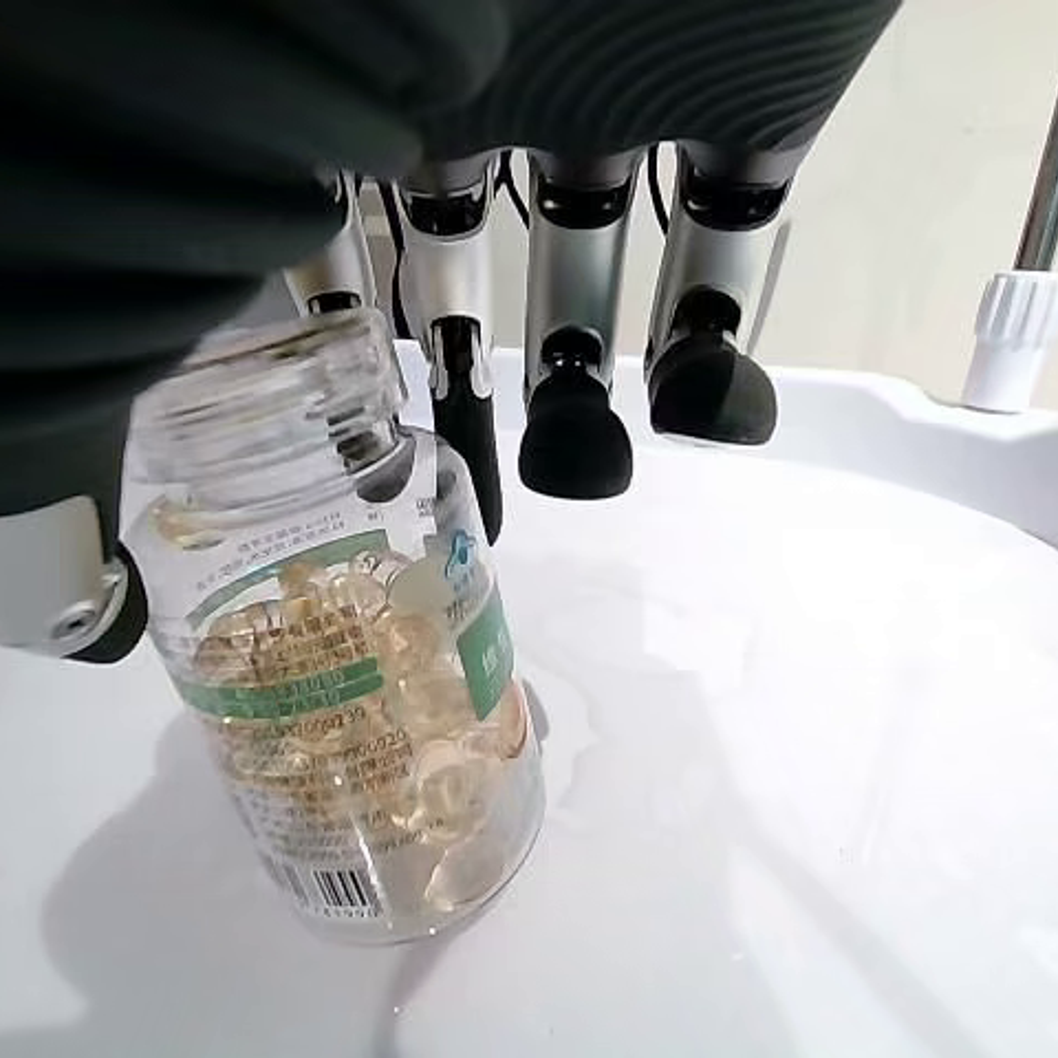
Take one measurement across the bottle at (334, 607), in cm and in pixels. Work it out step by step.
True size: about 4.4 cm
Edge pixels: (173, 684), (488, 536)
Size in the image = sqrt((488 - 173)^2 + (684 - 536)^2) = 348 px
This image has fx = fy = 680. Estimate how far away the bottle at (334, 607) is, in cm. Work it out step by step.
Distance = focal length * true size / size in the image = 680 * 4.4 / 348 = 8.6 cm
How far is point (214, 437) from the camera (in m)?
0.08
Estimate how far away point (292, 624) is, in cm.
8.2
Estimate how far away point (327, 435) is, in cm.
8.1
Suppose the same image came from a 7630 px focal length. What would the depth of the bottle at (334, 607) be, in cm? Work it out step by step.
Distance = focal length * true size / size in the image = 7630 * 4.4 / 348 = 96.5 cm
